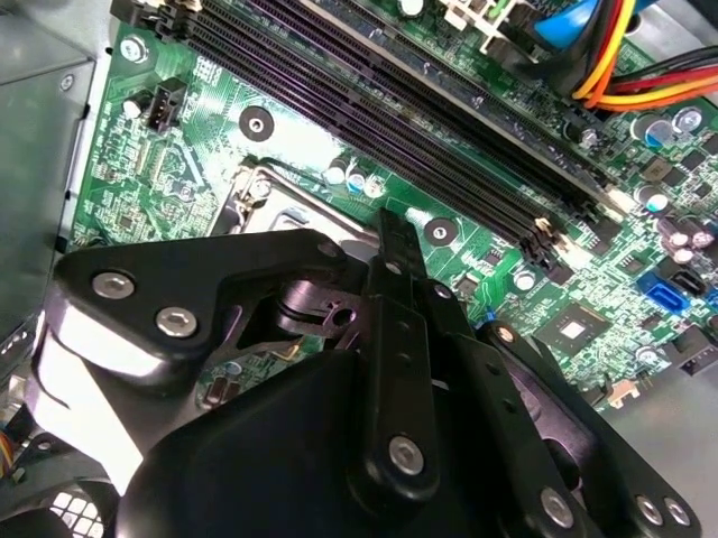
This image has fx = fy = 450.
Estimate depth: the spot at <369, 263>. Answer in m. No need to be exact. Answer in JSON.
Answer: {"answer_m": 0.12}
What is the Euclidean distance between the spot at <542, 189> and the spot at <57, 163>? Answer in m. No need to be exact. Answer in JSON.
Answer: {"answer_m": 0.18}
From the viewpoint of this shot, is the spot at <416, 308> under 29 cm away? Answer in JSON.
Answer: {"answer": true}
